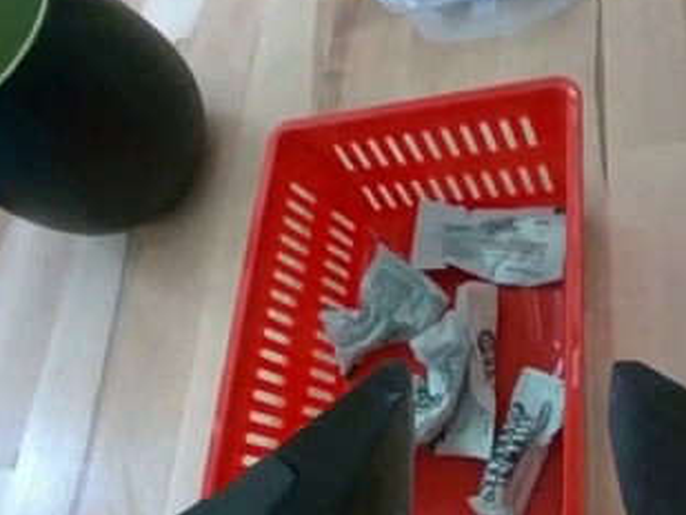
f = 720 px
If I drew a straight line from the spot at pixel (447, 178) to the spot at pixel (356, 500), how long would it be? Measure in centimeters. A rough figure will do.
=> ~21 centimeters
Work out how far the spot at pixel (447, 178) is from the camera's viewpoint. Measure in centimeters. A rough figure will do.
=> ~26 centimeters
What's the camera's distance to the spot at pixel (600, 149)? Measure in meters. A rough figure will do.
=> ~0.26 meters
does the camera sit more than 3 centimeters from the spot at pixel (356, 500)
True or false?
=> True
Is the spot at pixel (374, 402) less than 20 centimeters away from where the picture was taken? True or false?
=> True
